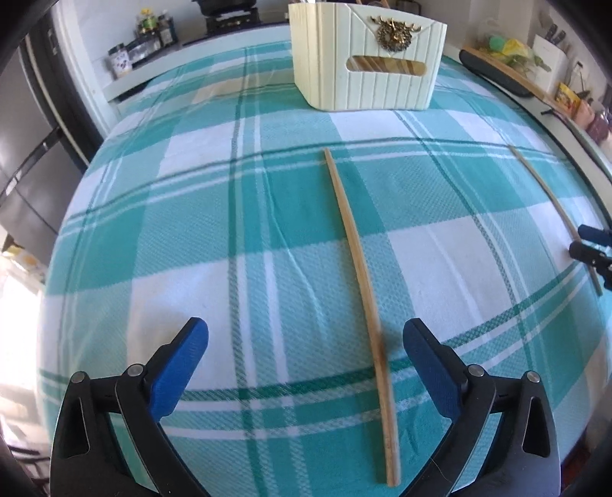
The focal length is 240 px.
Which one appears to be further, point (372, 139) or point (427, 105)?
point (427, 105)

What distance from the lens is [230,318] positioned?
121mm

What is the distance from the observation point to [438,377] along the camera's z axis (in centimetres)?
6.9

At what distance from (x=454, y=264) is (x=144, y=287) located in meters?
0.203

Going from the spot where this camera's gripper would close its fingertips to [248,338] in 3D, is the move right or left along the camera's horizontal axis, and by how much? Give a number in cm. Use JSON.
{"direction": "left", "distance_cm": 2.8}

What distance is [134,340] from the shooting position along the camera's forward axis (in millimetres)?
113

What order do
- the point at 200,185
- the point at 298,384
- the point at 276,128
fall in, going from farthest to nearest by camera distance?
the point at 276,128, the point at 200,185, the point at 298,384

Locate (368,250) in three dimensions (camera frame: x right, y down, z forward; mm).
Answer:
(38, -2, 137)

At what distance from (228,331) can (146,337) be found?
57 mm

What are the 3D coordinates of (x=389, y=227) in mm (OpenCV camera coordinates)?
(55, -16, 144)

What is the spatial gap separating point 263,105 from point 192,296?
0.225 metres

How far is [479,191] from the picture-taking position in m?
0.159

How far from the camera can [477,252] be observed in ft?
0.431

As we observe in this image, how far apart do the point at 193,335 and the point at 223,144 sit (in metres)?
0.176

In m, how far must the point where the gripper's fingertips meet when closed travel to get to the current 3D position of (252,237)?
0.056

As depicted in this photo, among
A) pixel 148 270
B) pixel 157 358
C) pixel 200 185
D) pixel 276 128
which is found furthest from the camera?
pixel 276 128

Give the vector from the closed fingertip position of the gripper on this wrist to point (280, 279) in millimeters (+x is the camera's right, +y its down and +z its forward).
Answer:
(-13, -20, 0)

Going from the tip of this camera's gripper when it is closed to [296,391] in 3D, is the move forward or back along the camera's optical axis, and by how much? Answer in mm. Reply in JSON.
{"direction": "back", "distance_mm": 30}

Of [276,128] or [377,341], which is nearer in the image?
[377,341]

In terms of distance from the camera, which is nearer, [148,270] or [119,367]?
[119,367]

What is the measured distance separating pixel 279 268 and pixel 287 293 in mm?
16

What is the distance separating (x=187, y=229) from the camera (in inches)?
5.95

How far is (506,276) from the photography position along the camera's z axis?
0.120 m

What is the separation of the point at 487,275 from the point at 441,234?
0.146 ft

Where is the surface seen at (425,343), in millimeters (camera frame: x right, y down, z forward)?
(50, 37, 82)

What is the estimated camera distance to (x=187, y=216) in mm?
157

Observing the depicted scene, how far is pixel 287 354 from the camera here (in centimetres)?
11.1
